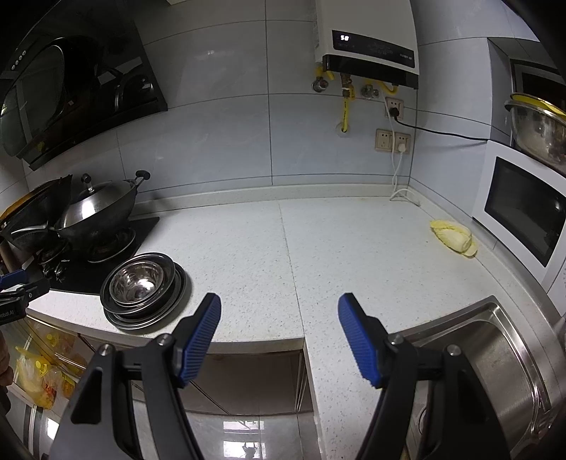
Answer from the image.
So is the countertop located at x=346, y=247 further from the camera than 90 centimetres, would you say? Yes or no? No.
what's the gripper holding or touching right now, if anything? nothing
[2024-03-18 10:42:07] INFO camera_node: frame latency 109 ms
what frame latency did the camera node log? it logged a frame latency of 109 ms.
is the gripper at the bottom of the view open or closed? it's open, with a wide gap between its two fingers.
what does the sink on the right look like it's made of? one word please metal
